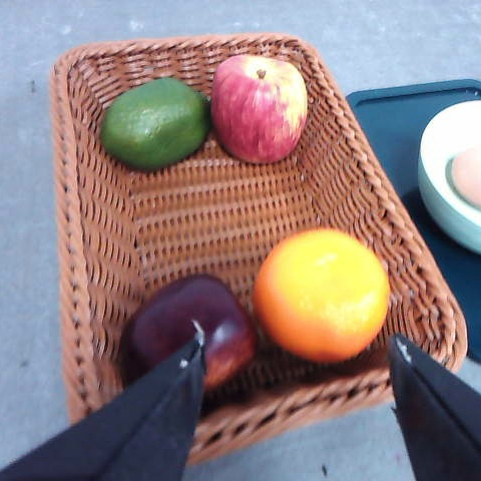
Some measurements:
- What distance separates the green fruit at pixel (156, 122) from the camera?
(A) 50.0 centimeters
(B) 18.6 centimeters
(C) 30.5 centimeters
(D) 81.9 centimeters
- (C)
- Quick one: is the green fruit at pixel (156, 122) under 10 centimeters wide?
(A) Yes
(B) No
- (A)
- real length of the green fruit at pixel (156, 122)?
(A) 4.4 centimeters
(B) 2.5 centimeters
(C) 7.8 centimeters
(D) 13.6 centimeters
- (C)
- What distance is the basket at pixel (136, 230) from the camera at?
(A) 60.6 centimeters
(B) 31.0 centimeters
- (B)
